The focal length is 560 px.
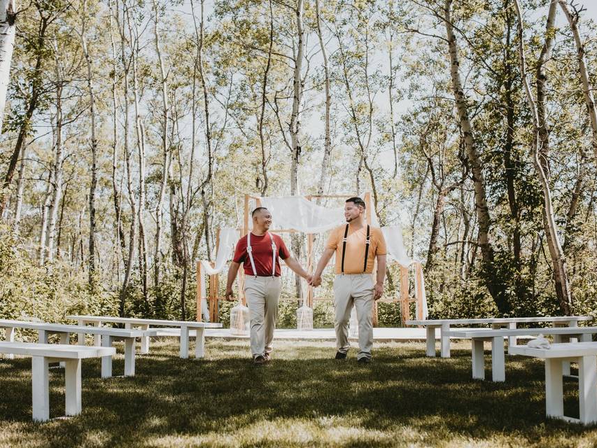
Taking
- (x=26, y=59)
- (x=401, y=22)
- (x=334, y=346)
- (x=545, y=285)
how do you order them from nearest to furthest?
1. (x=334, y=346)
2. (x=545, y=285)
3. (x=401, y=22)
4. (x=26, y=59)

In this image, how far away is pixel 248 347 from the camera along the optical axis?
29.4ft

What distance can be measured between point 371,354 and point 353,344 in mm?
2659

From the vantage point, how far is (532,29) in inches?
588

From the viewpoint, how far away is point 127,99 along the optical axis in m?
18.1

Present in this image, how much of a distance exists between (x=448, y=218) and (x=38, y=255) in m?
24.3

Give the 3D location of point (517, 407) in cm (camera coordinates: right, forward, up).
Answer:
(154, 391, -129)

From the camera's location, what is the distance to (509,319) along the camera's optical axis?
7687mm

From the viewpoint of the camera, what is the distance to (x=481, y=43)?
14.1 m

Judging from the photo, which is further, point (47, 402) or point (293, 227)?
point (293, 227)

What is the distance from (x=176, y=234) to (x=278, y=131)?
8.92 metres

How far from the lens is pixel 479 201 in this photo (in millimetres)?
12352

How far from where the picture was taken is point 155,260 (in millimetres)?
18731

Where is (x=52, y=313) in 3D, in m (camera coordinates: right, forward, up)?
(-4.18, 9.48, -1.52)

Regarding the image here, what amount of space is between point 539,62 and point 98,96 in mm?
15993

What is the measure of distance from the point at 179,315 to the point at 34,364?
12219mm

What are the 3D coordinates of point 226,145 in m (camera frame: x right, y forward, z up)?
(-3.55, 27.38, 3.84)

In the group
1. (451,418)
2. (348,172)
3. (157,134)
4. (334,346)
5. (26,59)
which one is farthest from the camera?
(348,172)

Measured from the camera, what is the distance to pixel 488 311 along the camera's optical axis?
42.0 feet

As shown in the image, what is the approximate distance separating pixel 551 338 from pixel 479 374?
676 cm

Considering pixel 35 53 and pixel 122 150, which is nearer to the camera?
pixel 35 53

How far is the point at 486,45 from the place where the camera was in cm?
1354

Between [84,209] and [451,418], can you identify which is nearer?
[451,418]
